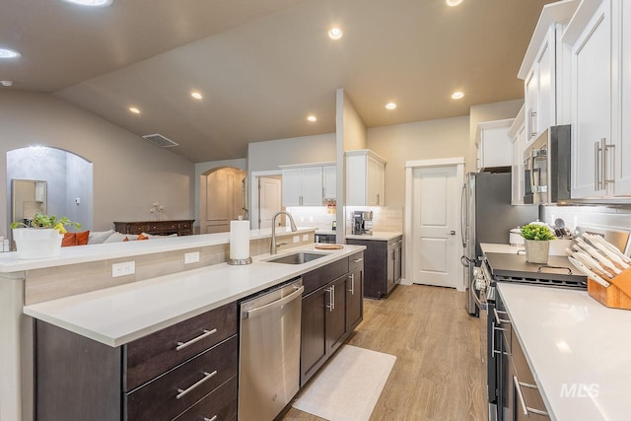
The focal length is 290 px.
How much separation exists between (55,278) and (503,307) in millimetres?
2163

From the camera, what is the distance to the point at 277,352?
1754mm

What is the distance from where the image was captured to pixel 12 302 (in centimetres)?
122

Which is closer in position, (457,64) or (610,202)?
(610,202)

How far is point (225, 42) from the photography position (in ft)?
12.5

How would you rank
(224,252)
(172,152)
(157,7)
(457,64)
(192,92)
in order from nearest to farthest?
1. (224,252)
2. (157,7)
3. (457,64)
4. (192,92)
5. (172,152)

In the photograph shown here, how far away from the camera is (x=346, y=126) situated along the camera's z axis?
4492mm

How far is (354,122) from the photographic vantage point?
4.86 metres

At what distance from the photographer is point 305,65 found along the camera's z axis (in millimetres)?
4008

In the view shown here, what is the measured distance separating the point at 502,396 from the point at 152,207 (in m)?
7.85

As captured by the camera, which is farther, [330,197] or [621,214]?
[330,197]

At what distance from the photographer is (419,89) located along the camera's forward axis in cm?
421

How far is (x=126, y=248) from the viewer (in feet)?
5.56

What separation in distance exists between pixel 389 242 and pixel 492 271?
266cm

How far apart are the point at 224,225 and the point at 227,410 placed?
26.8 ft

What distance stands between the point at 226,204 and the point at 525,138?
325 inches

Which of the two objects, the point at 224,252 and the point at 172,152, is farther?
the point at 172,152

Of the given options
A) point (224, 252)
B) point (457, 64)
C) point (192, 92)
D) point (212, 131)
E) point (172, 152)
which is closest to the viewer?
point (224, 252)

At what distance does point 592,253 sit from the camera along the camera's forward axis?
4.63 feet

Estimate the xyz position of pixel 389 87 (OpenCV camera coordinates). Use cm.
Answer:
(106, -176, 421)

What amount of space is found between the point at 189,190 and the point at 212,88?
422cm

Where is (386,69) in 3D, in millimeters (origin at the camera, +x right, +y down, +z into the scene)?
(936, -1846, 3855)

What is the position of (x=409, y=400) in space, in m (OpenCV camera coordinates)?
(0.67, 1.36, 2.11)
